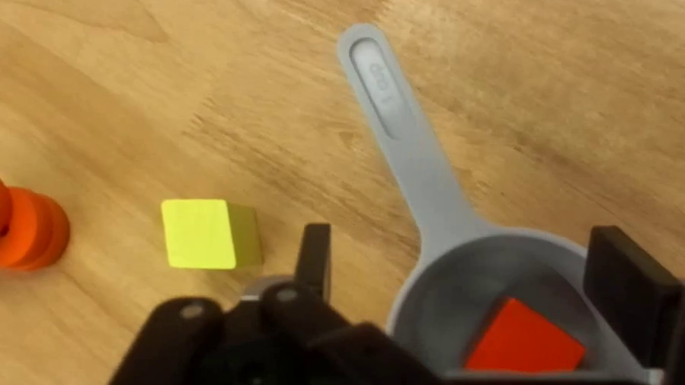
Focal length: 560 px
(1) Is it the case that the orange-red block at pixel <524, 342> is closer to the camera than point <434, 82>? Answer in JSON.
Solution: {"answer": true}
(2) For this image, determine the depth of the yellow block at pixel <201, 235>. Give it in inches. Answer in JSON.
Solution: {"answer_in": 9.0}
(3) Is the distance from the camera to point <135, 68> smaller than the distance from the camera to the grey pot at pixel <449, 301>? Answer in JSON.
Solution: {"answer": false}
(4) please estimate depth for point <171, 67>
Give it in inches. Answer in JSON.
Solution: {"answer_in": 10.8}
